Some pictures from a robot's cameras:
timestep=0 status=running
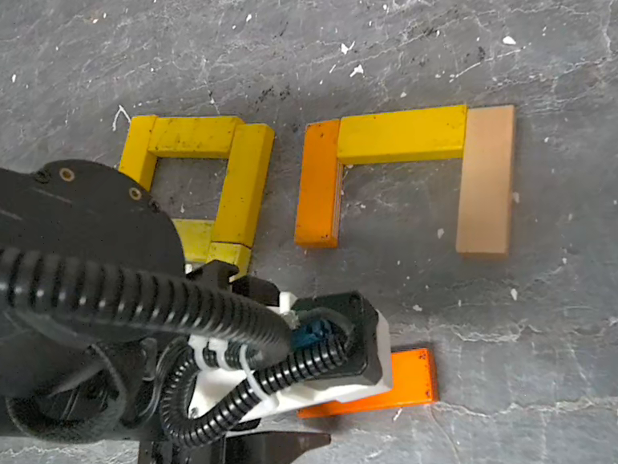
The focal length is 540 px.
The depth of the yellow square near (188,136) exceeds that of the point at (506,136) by 0.136 m.
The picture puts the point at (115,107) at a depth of 0.539 m.
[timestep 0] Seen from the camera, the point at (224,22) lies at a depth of 0.498 m.
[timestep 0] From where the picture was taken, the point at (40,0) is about 0.671 m away.
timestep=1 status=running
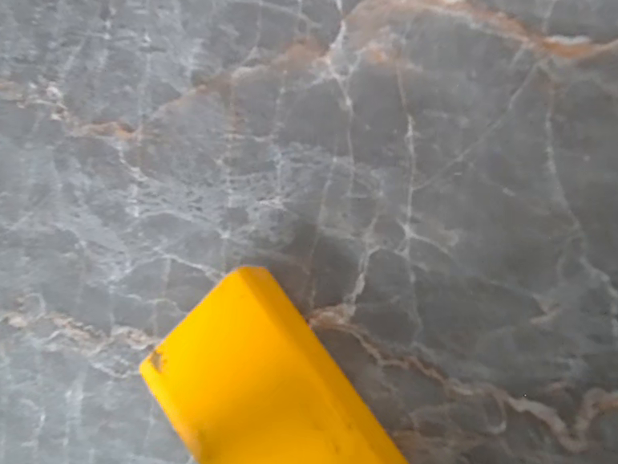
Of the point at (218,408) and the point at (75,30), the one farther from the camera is the point at (75,30).
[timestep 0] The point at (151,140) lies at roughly 0.477 m from the camera.
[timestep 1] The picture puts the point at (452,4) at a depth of 0.108 m.
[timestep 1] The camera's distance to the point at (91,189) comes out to 0.134 m.
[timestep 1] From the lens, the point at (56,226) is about 0.136 m away.
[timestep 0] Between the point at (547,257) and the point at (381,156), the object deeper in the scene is the point at (381,156).
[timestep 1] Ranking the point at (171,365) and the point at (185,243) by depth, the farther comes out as the point at (185,243).
